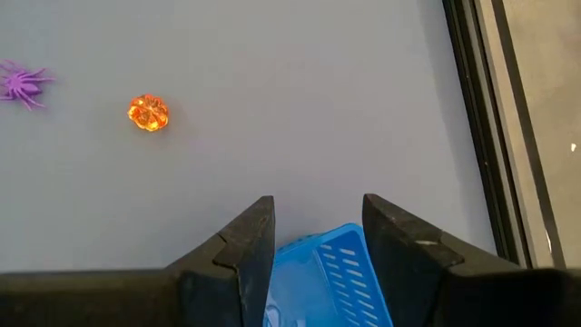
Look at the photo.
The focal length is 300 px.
If the purple spider is going to bump into the orange pumpkin by moving sideways, it has to move which way in the picture, left or right?
right
Seen from in front of a backlit sign showing this photo, does the orange pumpkin appear to the right or left of the purple spider?
right
